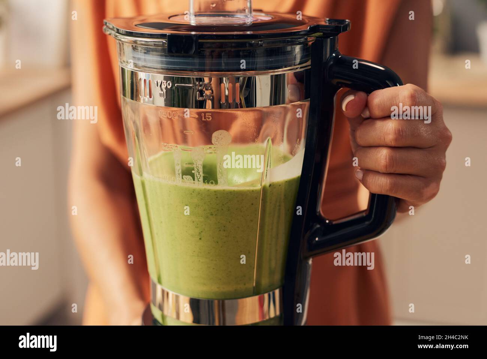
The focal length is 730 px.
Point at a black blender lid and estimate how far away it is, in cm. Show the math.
Location: (220, 41)
Opposite edges: (107, 33), (349, 27)
Size in the image = sqrt((349 - 107)**2 + (33 - 27)**2) = 242 px
Real size ~ 17.4 cm
Depth = focal length * real size / size in the image = 730 * 17.4 / 242 = 52.5 cm
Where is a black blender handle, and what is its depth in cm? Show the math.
Location: (377, 202)
Opposite edges: (345, 246), (360, 59)
Size in the image = sqrt((360 - 345)**2 + (246 - 59)**2) = 188 px
Real size ~ 14.7 cm
Depth = focal length * real size / size in the image = 730 * 14.7 / 188 = 57.1 cm
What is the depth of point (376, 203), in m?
0.568
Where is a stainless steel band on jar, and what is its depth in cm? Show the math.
Location: (215, 89)
Opposite edges: (120, 90), (304, 89)
Size in the image = sqrt((304 - 120)**2 + (90 - 89)**2) = 184 px
Real size ~ 13.5 cm
Depth = focal length * real size / size in the image = 730 * 13.5 / 184 = 53.6 cm
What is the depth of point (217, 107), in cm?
52.6
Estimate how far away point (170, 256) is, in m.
0.590
